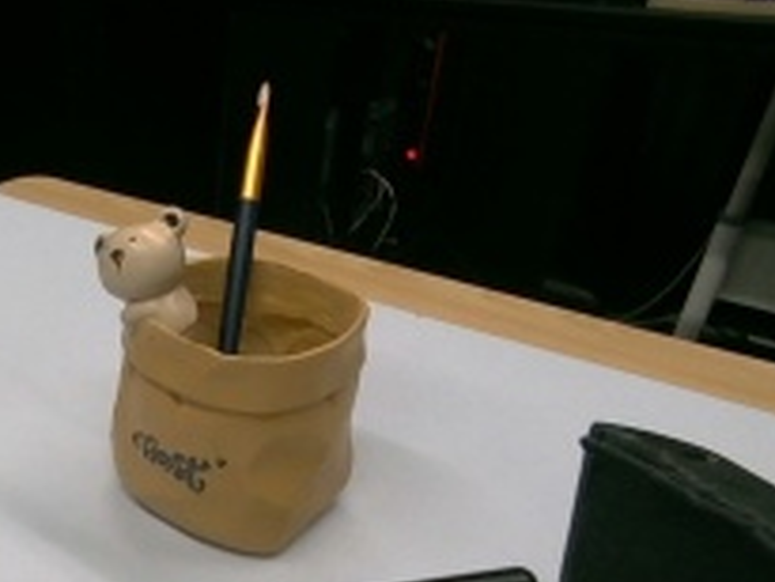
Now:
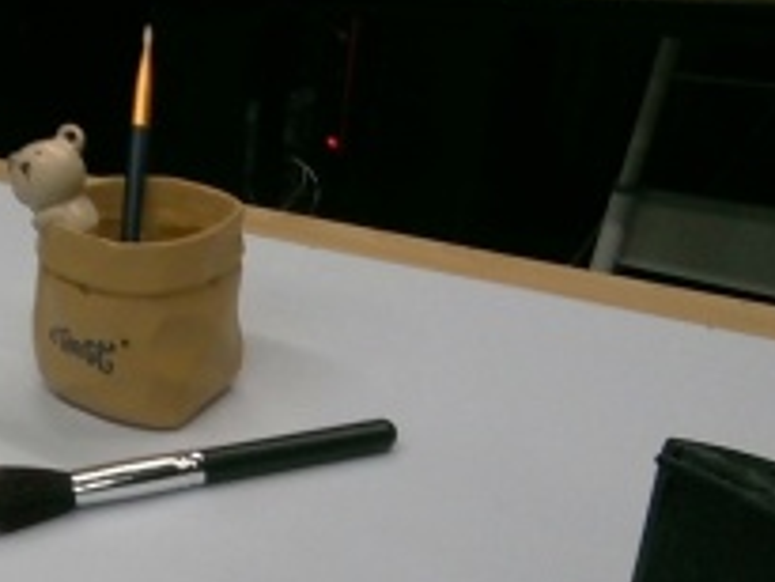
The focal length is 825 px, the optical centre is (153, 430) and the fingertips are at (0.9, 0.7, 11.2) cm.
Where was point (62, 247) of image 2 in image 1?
[154, 350]
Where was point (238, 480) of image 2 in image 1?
out of view
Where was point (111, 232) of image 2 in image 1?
[210, 329]
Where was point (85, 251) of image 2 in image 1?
[181, 359]
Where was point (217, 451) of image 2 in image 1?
out of view
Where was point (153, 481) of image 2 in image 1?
out of view
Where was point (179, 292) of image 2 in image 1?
[289, 412]
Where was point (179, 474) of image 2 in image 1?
out of view
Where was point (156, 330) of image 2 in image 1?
[259, 452]
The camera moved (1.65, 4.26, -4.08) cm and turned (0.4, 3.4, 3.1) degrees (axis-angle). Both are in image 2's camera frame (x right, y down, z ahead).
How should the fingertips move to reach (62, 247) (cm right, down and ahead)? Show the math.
Same point in image 1: (154, 350)
Lens distortion: small
Corrected for the turn = (154, 350) rotated by (-0.4, -3.4, -3.1) degrees = (101, 357)
Disparity in y = 357 - 247 = 110 px
Pixels from centre = 357 - 430 = -73 px
Depth = (focal length * move down - pixels from centre * move ahead) / disparity = (825 * 4.26 - (-73) * (-4.08)) / 110 = (3514.5 - 297.84) / 110 = 3216.66 / 110 = 29.2 cm
Right of the camera = (x - centre x) * depth / focal length = (62 - 153) * 29.2 / 825 = -3.2 cm
Down from the camera = (y - centre y) * depth / focal length = (247 - 430) * 29.2 / 825 = -6.5 cm
Offset = (right, down, depth) - fingertips = (-3.2, -6.5, 29.2) - (0.9, 0.7, 11.2) = (-4.1, -7.2, 18.0) cm
If I closed now, would that point be between the fingertips? no
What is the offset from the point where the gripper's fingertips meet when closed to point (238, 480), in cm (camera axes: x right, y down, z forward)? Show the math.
Same point in image 1: out of view, so can't triangulate
Depth: about 29.1 cm
Right of the camera = (x - centre x) * depth / focal length = (238 - 153) * 29.1 / 825 = 3.0 cm
Down from the camera = (y - centre y) * depth / focal length = (480 - 430) * 29.1 / 825 = 1.8 cm
Offset = (right, down, depth) - fingertips = (3.0, 1.8, 29.1) - (0.9, 0.7, 11.2) = (2.1, 1.1, 17.9) cm
If I closed now, would that point be between the fingertips? no
